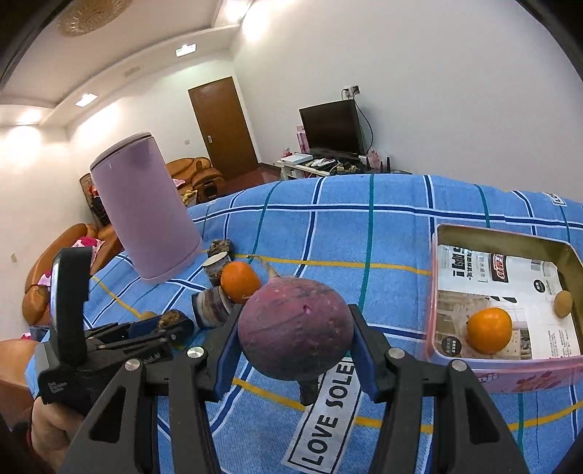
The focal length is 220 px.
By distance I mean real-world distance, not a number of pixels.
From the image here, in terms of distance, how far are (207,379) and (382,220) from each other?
253 mm

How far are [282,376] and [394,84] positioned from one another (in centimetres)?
161.4

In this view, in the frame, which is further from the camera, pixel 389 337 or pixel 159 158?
pixel 159 158

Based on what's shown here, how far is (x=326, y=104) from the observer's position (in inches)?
60.52

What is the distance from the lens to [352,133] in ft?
4.889

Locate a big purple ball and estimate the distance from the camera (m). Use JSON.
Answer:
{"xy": [295, 328], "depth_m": 0.081}

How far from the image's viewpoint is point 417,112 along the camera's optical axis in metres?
1.020

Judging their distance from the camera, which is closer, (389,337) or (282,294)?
(282,294)

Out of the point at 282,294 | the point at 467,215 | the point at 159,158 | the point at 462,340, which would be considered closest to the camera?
the point at 282,294

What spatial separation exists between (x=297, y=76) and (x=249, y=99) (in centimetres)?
189.4

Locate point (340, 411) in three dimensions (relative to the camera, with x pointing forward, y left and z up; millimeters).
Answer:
(124, -32, -111)

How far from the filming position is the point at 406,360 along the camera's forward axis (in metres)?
0.067

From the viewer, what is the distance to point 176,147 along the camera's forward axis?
345.4 centimetres

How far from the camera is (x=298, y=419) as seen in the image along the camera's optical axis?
0.126 metres

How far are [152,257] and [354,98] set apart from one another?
177.8cm

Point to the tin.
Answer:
[502,371]

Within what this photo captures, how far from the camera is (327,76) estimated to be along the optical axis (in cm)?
150.7

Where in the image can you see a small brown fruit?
(562, 302)

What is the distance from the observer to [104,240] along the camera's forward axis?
224.5 centimetres

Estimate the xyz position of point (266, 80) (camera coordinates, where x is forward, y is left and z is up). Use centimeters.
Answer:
(244.5, 38.9, 238.7)
